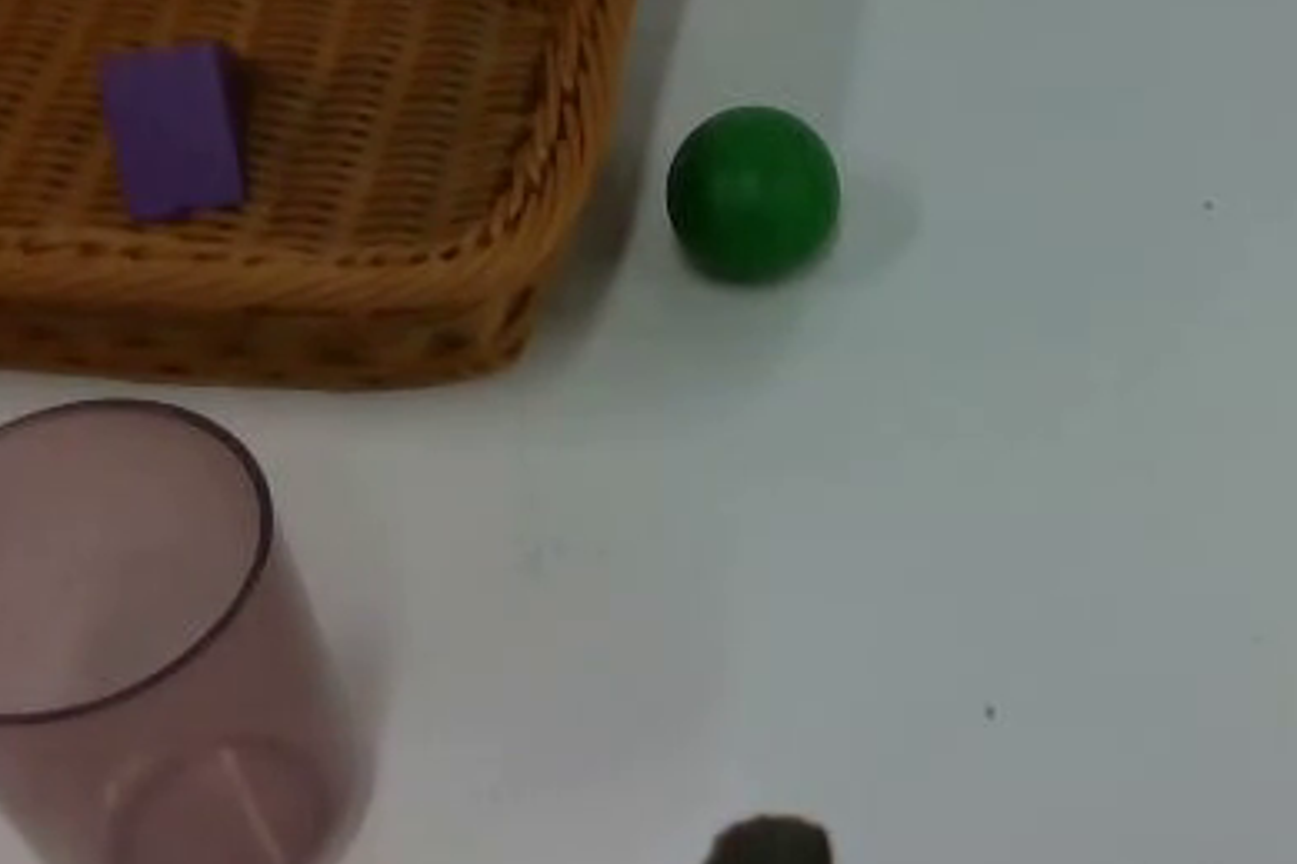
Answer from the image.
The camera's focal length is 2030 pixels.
Suppose a straight sweep across the picture passes the purple block near (175, 131) and then the green ball. Does it end on the right or left side?
Answer: right
If a tool must reach the purple block near (175, 131) from the side not facing the green ball, is that left or right, from the camera's view?
Answer: left
